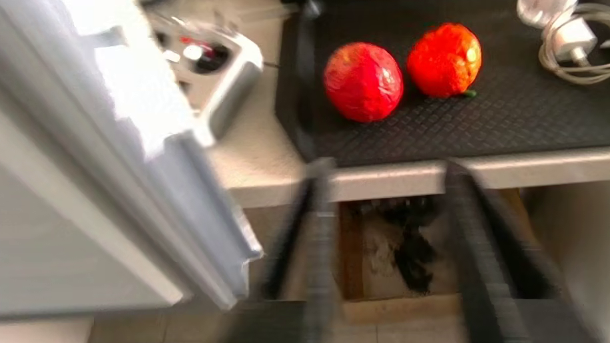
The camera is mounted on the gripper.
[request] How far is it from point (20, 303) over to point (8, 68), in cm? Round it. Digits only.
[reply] 29
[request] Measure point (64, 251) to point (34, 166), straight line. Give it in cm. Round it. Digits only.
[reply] 10
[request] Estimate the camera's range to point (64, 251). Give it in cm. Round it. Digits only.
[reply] 32
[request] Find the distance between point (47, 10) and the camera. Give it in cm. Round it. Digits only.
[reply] 20
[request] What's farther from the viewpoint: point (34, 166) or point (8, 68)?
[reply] point (34, 166)
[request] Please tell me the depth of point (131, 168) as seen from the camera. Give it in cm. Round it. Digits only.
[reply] 26
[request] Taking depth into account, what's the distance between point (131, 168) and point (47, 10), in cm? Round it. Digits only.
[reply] 9
